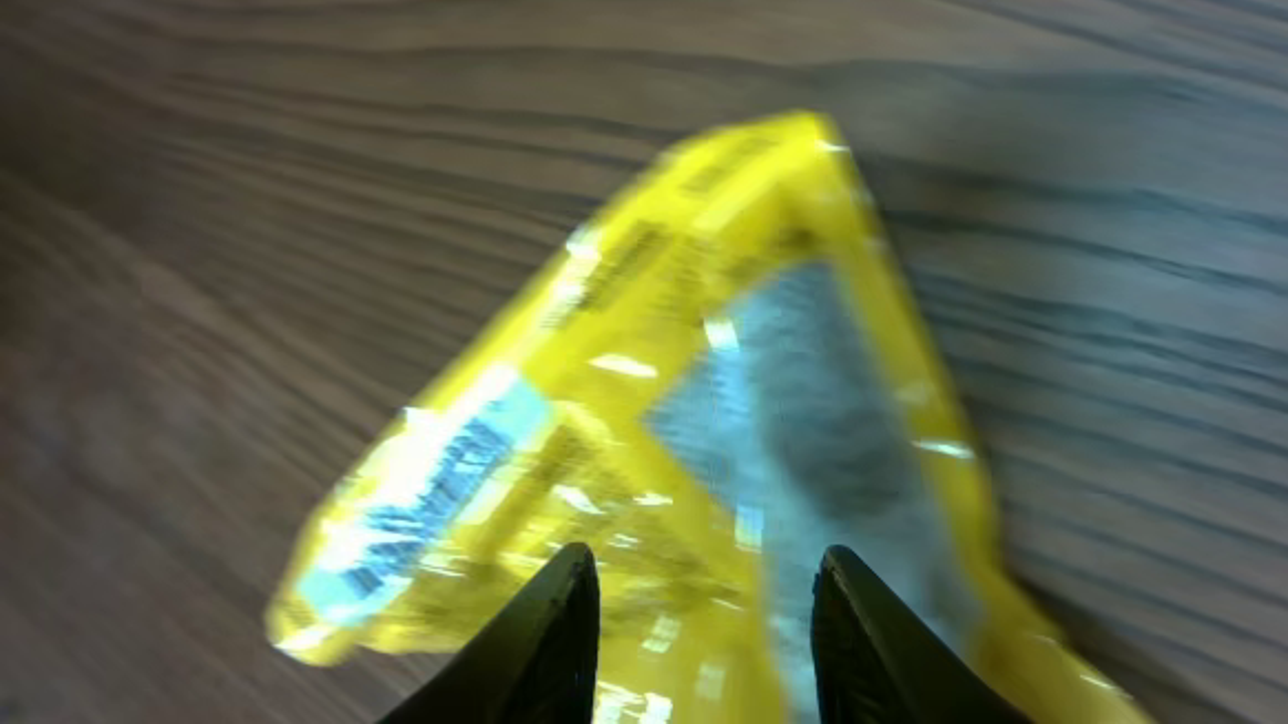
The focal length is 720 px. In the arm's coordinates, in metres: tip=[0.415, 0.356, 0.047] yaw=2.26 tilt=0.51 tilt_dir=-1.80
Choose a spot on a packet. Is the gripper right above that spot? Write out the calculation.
Packet: at (696, 417)
Where the gripper would land: (777, 499)
Offset right in the picture ≈ -0.016 m
Offset up in the picture ≈ 0.016 m
Picture right, in the arm's axes = (cos(yaw), sin(yaw)) = (cos(2.26), sin(2.26)) = (-0.636, 0.772)
Picture up, in the arm's axes = (-sin(yaw), cos(yaw)) = (-0.772, -0.636)
Move = offset right · picture right + offset up · picture up = -0.016 · (-0.636, 0.772) + 0.016 · (-0.772, -0.636) = (-0.002, -0.023) m
Goal = tip + move = (0.415, 0.356) + (-0.002, -0.023) = (0.413, 0.333) m
Distance to move = √((-0.002)² + (-0.023)²) = 0.023 m
Lined up (within 0.02 m)? 0.023 ≥ 0.02, so no
